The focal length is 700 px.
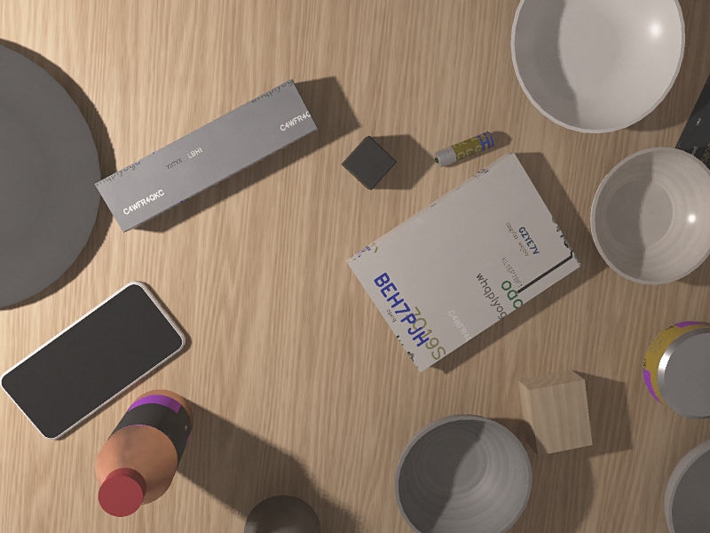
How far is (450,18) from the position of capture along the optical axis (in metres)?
0.596

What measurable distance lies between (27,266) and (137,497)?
225 mm

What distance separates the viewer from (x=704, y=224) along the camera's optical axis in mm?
617

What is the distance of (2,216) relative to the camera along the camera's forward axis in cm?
58.3

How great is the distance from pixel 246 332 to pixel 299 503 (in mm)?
164

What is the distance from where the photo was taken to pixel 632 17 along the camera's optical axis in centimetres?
60.1

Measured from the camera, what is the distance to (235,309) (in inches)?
24.22

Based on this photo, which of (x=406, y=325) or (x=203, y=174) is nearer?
(x=203, y=174)

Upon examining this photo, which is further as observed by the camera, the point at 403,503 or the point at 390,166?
the point at 403,503

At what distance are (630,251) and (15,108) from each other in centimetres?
54.2

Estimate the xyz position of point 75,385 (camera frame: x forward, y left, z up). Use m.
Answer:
(0.604, 0.241, -0.103)

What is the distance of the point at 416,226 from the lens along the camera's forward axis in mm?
597

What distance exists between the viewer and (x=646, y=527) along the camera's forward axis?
2.230 ft

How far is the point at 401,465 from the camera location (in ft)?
1.966

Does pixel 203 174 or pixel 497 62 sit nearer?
pixel 203 174

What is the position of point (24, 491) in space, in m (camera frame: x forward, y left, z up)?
(0.622, 0.294, -0.200)

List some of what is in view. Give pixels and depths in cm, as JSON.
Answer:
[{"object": "bowl", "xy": [597, 59], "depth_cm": 60.8}, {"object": "phone", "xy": [93, 360], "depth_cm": 60.2}, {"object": "bottle", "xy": [143, 452], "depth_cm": 50.8}]

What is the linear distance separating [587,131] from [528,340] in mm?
194
